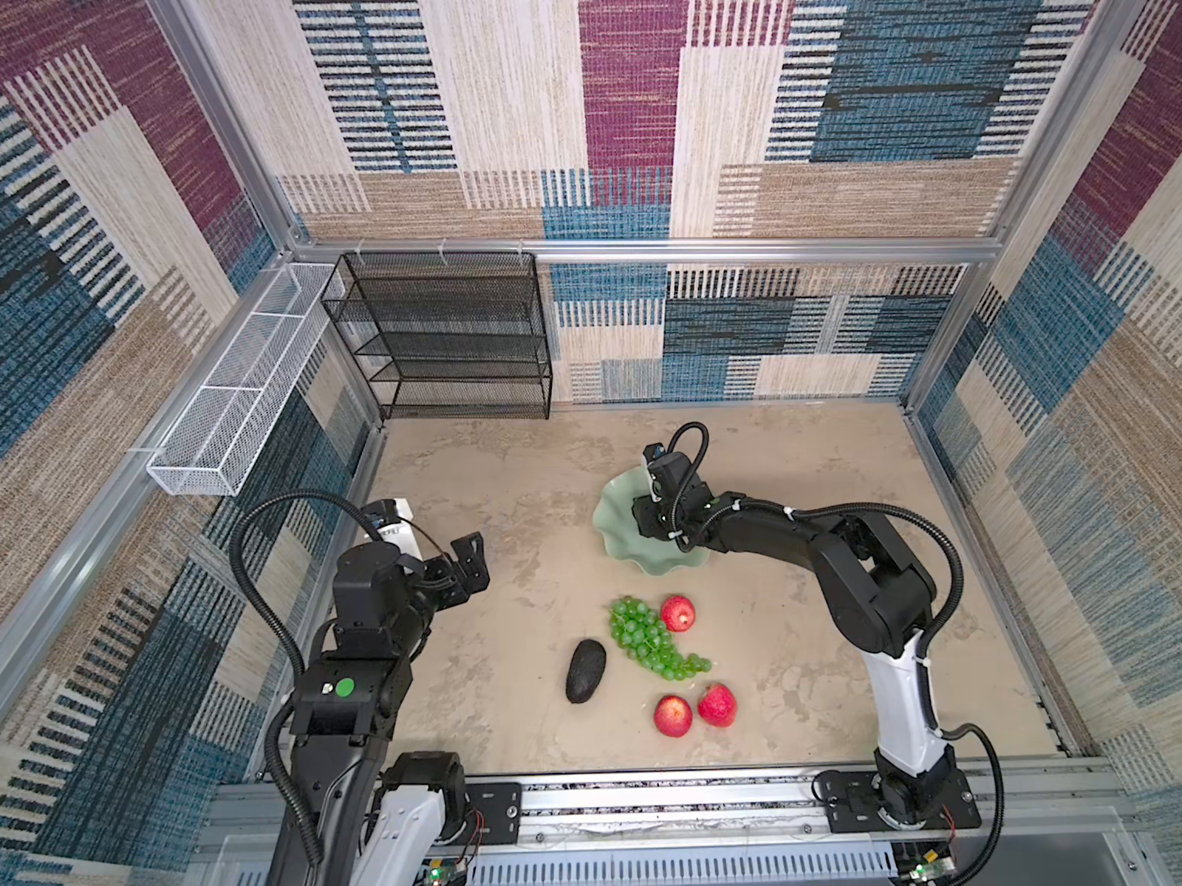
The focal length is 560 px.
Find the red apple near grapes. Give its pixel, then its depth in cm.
(678, 613), 88.0 cm
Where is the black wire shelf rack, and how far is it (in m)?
(434, 335), 1.122 m
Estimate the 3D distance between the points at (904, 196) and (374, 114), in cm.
82.8
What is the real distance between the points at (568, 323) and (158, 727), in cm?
87.0
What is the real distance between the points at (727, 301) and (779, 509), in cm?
55.5
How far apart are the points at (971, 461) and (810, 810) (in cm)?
70.4
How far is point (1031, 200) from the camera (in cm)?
89.4
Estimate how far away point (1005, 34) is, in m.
0.75
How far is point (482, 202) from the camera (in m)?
0.91
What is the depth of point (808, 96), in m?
0.80
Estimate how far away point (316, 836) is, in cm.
42.3
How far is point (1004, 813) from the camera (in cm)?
71.9
